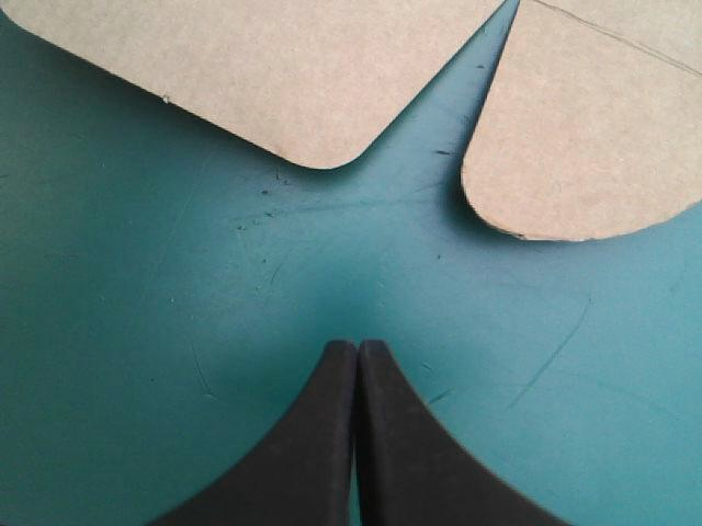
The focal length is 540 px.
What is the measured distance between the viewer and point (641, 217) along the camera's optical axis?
18.0cm

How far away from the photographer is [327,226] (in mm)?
195

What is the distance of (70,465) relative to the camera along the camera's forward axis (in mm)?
189

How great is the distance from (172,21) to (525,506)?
175 mm

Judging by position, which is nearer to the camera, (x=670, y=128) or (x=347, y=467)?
(x=347, y=467)

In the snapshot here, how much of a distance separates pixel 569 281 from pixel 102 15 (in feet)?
0.599

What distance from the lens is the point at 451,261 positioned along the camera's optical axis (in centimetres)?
19.4

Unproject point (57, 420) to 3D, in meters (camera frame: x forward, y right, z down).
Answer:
(0.190, -0.101, 0.063)

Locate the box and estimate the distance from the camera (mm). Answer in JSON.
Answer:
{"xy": [275, 77], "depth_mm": 180}

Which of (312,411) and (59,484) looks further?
(59,484)

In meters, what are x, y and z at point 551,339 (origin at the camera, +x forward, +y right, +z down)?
(0.193, 0.071, 0.036)

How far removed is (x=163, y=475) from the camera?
188mm

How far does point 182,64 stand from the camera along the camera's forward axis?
0.577 ft

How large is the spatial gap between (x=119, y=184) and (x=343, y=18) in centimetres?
9.9

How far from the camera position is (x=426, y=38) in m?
0.190

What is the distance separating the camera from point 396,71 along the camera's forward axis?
186 millimetres

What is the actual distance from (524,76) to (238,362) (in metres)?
0.143
